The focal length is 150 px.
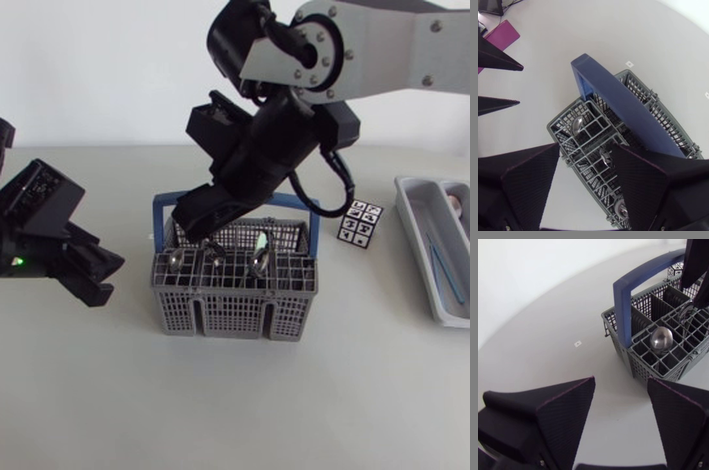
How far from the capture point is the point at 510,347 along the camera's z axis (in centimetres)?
47.7

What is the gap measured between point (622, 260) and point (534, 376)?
2.030 feet

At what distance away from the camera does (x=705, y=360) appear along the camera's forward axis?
0.246 metres

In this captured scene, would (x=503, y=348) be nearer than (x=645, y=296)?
No

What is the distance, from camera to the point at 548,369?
36.7cm

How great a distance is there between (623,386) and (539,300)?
1.702 feet

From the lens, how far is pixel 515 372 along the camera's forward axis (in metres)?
0.405

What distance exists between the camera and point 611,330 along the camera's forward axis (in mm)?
234

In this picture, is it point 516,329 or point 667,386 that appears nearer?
point 667,386

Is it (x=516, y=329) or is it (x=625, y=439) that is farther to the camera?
(x=516, y=329)

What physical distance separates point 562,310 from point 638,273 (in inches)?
15.97

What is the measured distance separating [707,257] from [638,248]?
741 millimetres

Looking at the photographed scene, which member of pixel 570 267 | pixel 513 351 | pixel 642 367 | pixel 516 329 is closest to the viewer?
pixel 642 367

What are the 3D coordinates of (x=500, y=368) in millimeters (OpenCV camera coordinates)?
(-332, 56, 439)

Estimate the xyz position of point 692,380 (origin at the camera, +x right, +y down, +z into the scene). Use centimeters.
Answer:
(19.3, 5.6, 23.9)

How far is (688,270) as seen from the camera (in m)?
0.108

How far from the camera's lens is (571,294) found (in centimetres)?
52.1

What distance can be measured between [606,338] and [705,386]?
255 mm

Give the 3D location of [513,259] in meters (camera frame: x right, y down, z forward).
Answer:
(-0.350, -0.361, 0.431)

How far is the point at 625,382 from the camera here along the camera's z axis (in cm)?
28.7

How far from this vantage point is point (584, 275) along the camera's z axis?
58.1cm

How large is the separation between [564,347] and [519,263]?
16.69 inches

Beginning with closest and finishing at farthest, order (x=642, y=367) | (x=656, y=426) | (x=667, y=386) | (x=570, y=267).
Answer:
1. (x=667, y=386)
2. (x=642, y=367)
3. (x=656, y=426)
4. (x=570, y=267)
